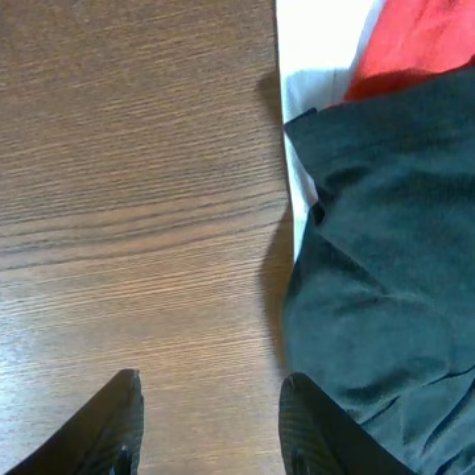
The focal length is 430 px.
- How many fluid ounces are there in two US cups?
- 16 fluid ounces
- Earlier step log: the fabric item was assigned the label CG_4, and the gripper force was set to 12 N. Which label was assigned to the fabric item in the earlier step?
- CG_4
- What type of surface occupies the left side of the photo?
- A brown wood-grain surface
- How much space is there between your fingertips and the dark garment located at (425, 265)? Answer in a sentence.
- Measured from the fingertips, the dark garment located at (425, 265) is 15.2 centimetres away.
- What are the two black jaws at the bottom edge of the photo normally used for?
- Gripping and holding objects
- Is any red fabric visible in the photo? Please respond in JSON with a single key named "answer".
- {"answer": "yes"}
